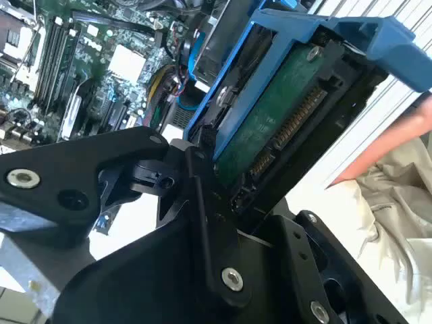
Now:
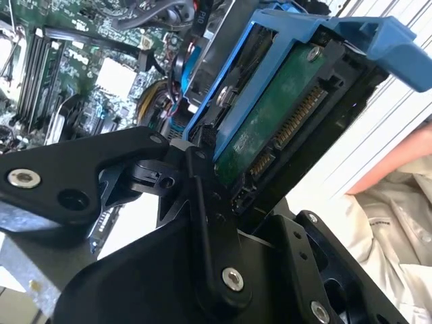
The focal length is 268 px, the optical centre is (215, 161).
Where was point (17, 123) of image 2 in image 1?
[35, 106]
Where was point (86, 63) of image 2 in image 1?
[99, 49]
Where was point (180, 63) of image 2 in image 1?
[187, 46]
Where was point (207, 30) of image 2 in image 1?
[212, 16]
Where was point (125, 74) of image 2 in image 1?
[135, 60]
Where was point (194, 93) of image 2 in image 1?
[199, 73]
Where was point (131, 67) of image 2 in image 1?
[141, 53]
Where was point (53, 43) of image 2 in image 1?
[71, 30]
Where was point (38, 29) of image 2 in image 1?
[57, 17]
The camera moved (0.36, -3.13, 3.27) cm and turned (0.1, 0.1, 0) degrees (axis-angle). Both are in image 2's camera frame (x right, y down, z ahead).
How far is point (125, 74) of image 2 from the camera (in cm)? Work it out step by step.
Match in image 1: (135, 60)
Lens distortion: small
Corrected for the turn = (135, 60) rotated by (-0.1, -0.1, 0) degrees = (135, 60)
Disparity in y = 60 − 74 = -14 px
Pixels from centre = 60 − 161 = -101 px
Depth = (focal length × move down − pixels from centre × move ahead) / disparity = (268 × (-3.13) − (-101) × 3.27) / (-14) = (-838.84 − (-330.27)) / (-14) = -508.57 / (-14) = 36.3 cm
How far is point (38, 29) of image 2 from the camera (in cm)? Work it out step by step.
Match in image 1: (57, 17)
Lens distortion: small
Corrected for the turn = (57, 17) rotated by (-0.1, -0.1, 0) degrees = (57, 17)
Disparity in x = 57 − 38 = 19 px
Pixels from centre = 57 − 215 = -158 px
Depth = (focal length × move right − pixels from centre × move ahead) / disparity = (268 × 0.36 − (-158) × 3.27) / 19 = (96.48 − (-516.66)) / 19 = 613.14 / 19 = 32.3 cm
